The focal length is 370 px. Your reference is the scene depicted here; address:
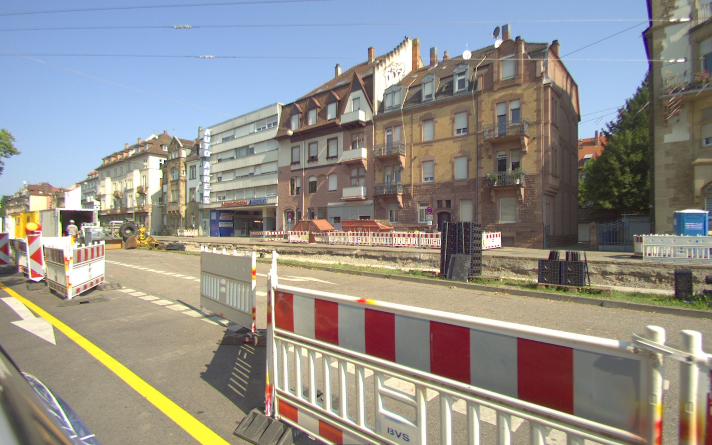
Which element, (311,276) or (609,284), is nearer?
(609,284)

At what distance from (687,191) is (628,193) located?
22.6 m

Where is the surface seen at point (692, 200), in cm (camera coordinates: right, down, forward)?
(1855, -108, 2008)

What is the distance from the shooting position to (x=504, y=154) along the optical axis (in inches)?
1059

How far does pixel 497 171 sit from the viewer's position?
90.0 feet

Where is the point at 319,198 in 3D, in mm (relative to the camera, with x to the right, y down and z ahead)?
(-3315, -2322, 39695)

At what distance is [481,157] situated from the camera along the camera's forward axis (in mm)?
27929

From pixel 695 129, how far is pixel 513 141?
31.5 ft

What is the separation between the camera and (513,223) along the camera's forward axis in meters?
26.5

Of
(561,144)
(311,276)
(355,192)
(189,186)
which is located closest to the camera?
(311,276)

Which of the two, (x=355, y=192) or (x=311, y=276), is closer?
(x=311, y=276)

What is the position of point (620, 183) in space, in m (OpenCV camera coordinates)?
(28.87, -3.90, 39.53)

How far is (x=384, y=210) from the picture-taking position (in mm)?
33974

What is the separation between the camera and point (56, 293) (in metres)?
8.68

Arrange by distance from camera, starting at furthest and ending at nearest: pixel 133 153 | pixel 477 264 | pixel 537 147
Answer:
pixel 133 153
pixel 537 147
pixel 477 264

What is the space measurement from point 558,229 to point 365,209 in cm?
1629

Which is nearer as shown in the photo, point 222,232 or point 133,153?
point 222,232

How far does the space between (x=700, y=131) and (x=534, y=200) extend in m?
8.87

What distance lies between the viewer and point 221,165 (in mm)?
52974

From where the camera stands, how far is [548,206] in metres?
26.7

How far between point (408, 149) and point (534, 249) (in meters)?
13.0

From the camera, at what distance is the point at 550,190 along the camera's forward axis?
25.5 m

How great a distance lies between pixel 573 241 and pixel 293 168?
29.2 metres
